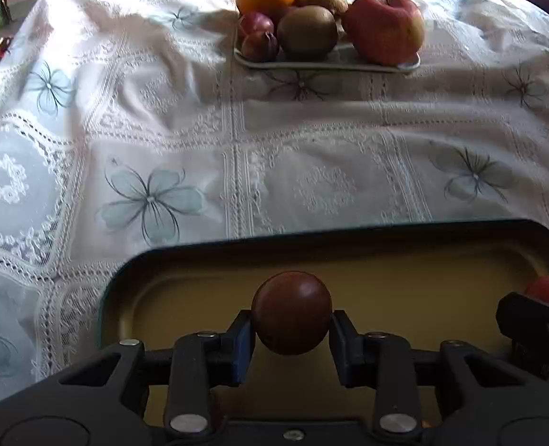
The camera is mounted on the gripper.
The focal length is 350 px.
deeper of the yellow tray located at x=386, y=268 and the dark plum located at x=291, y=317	yellow tray
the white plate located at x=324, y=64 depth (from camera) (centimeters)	30.6
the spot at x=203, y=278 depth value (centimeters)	21.5
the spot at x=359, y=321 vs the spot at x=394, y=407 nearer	spot at x=394, y=407
